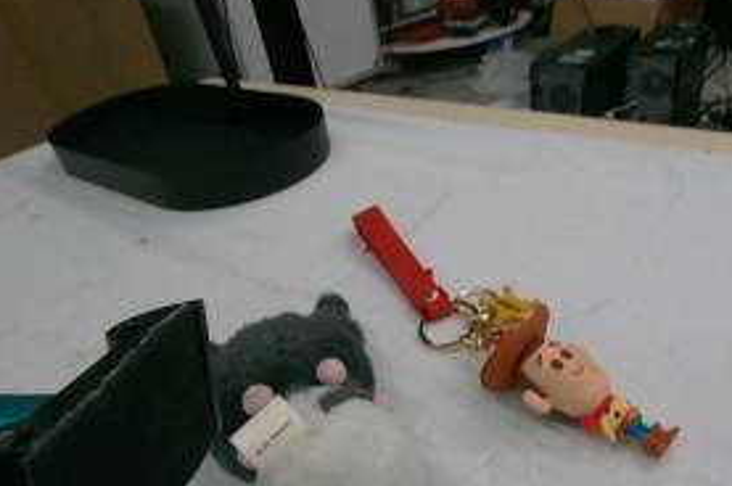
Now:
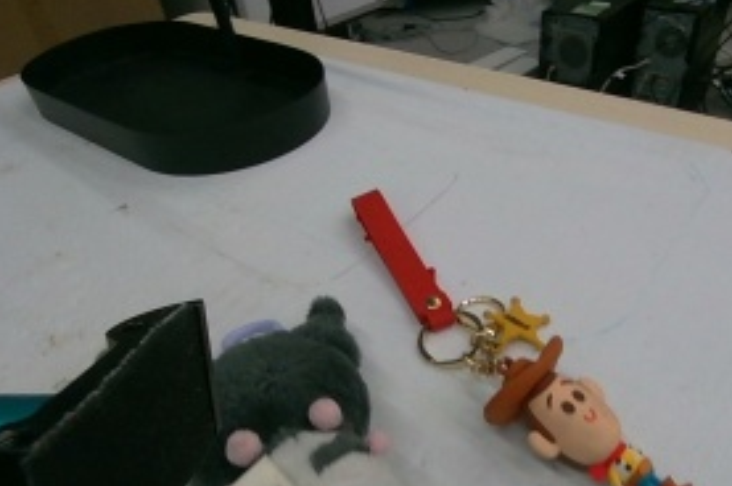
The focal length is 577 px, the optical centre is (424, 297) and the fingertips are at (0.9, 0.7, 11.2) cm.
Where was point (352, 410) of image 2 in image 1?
[358, 374]
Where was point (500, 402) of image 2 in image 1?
[494, 366]
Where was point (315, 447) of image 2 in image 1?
[323, 394]
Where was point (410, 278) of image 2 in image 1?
[409, 277]
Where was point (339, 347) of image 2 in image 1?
[344, 326]
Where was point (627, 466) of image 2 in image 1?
[616, 413]
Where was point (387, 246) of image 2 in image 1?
[387, 252]
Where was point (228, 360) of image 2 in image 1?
[242, 334]
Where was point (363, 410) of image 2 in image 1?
[368, 379]
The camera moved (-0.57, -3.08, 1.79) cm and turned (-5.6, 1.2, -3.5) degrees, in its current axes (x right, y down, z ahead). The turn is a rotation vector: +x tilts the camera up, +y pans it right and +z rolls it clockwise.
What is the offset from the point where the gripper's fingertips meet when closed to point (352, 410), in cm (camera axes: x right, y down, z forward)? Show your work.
In image 1: (358, 374)
Lens distortion: small
Without the rotation = (358, 374) rotated by (5.6, -1.2, 3.5) degrees = (343, 313)
Disparity in y = 313 - 410 = -97 px
Pixels from centre = 313 - 297 = 16 px
Depth = (focal length · move down - pixels from centre · move ahead) / disparity = (577 · (-3.08) - 16 · 1.79) / (-97) = (-1777.16 - 28.64) / (-97) = -1805.8 / (-97) = 18.6 cm
Right of the camera = (x - centre x) · depth / focal length = (352 - 424) · 18.6 / 577 = -2.3 cm
Down from the camera = (y - centre y) · depth / focal length = (410 - 297) · 18.6 / 577 = 3.6 cm
Offset = (right, down, depth) - fingertips = (-2.3, 3.6, 18.6) - (0.9, 0.7, 11.2) = (-3.2, 2.9, 7.4) cm
Is that point where the fingertips would close? no
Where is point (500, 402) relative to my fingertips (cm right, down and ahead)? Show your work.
In image 1: (494, 366)
Lens distortion: small
Without the rotation = (494, 366) rotated by (5.6, -1.2, 3.5) degrees = (479, 313)
Disparity in y = 313 - 402 = -89 px
Pixels from centre = 313 - 297 = 16 px
Depth = (focal length · move down - pixels from centre · move ahead) / disparity = (577 · (-3.08) - 16 · 1.79) / (-89) = (-1777.16 - 28.64) / (-89) = -1805.8 / (-89) = 20.3 cm
Right of the camera = (x - centre x) · depth / focal length = (500 - 424) · 20.3 / 577 = 2.7 cm
Down from the camera = (y - centre y) · depth / focal length = (402 - 297) · 20.3 / 577 = 3.7 cm
Offset = (right, down, depth) - fingertips = (2.7, 3.7, 20.3) - (0.9, 0.7, 11.2) = (1.8, 3.0, 9.1) cm
Is that point where the fingertips would close? no
